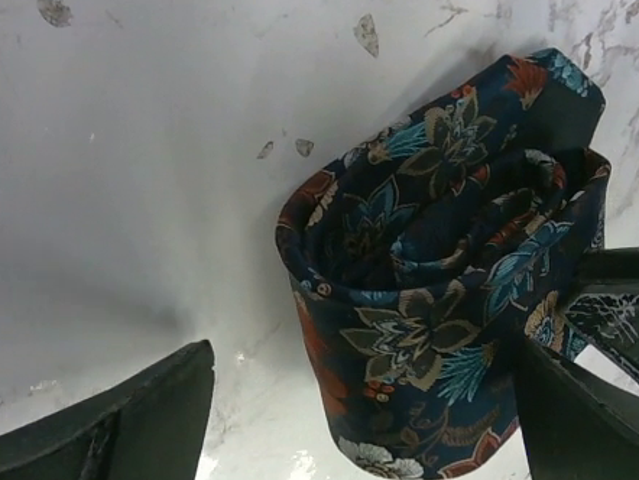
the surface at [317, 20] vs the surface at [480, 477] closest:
the surface at [317, 20]
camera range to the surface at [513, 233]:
15.1 centimeters
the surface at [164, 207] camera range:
14.0 centimeters
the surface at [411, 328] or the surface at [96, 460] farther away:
the surface at [411, 328]
